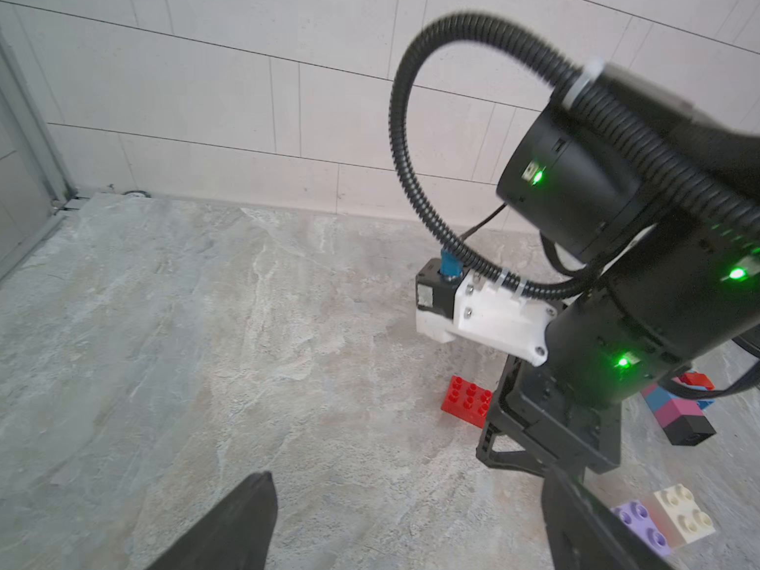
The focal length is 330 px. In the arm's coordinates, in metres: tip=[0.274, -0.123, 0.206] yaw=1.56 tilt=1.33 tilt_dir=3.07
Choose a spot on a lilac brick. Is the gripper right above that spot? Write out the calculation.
Lilac brick: at (632, 514)
Where the gripper would land: below the image
Offset right in the image ≈ 0.177 m
Offset up in the image ≈ 0.037 m
Image right, in the arm's axes = (cos(yaw), sin(yaw)) = (cos(1.56), sin(1.56)) = (0.011, 1.000)
Image up, in the arm's axes = (-sin(yaw), cos(yaw)) = (-1.000, 0.011)
Move = offset right * image right + offset up * image up = 0.177 * (0.011, 1.000) + 0.037 * (-1.000, 0.011) = (-0.035, 0.177) m
New position = tip + move = (0.274, -0.123) + (-0.035, 0.177) = (0.239, 0.054) m
Distance to move = sqrt((-0.035)^2 + 0.177^2) = 0.180 m
Lined up (within 0.02 m)? 0.180 >= 0.02, so no
